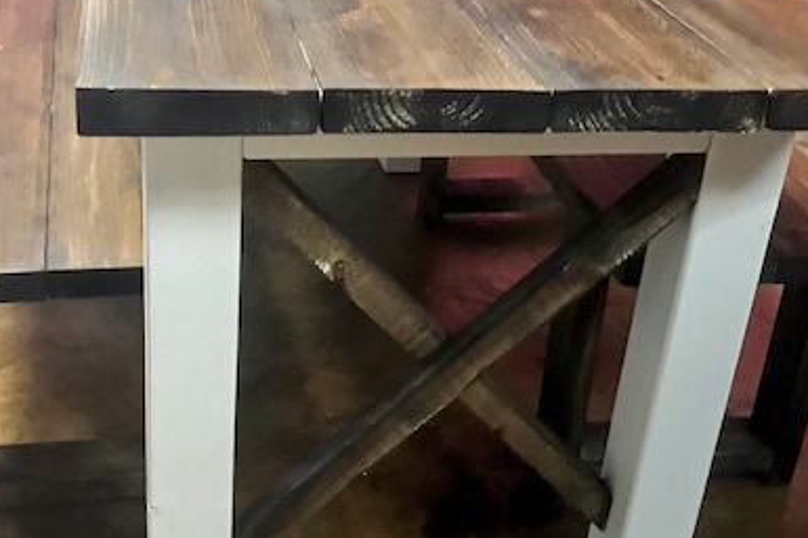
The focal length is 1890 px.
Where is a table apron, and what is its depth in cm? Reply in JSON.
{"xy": [471, 146], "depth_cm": 208.9}
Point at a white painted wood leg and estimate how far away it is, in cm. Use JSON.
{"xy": [189, 389], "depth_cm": 215.5}
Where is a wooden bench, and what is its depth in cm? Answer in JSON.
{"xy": [5, 228], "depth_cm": 241.2}
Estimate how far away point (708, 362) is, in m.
2.268
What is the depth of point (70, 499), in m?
2.677
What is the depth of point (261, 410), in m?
2.922
